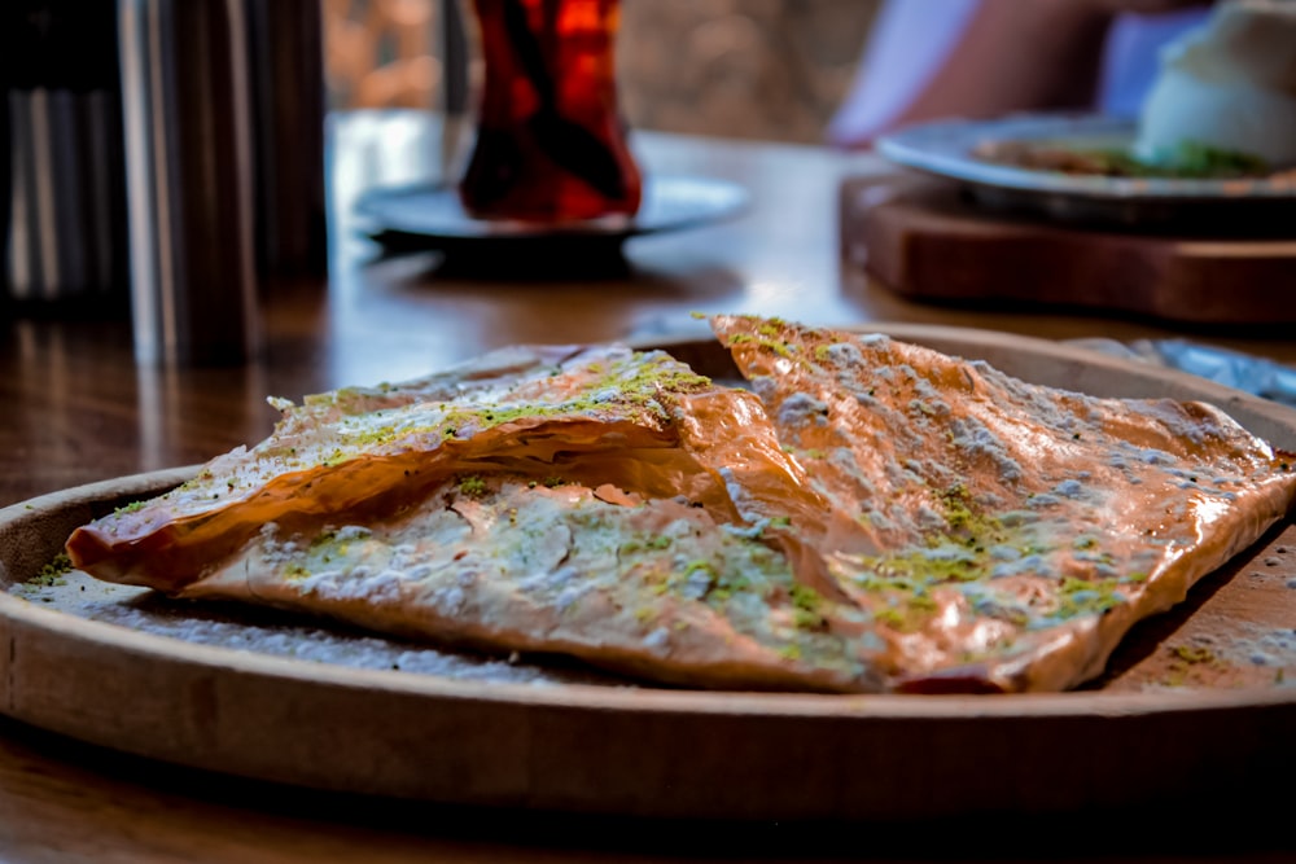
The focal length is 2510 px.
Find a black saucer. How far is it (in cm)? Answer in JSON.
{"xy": [530, 238], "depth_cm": 72.3}
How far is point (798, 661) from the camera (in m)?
0.419
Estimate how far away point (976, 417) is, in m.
0.473
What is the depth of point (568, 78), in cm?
71.7
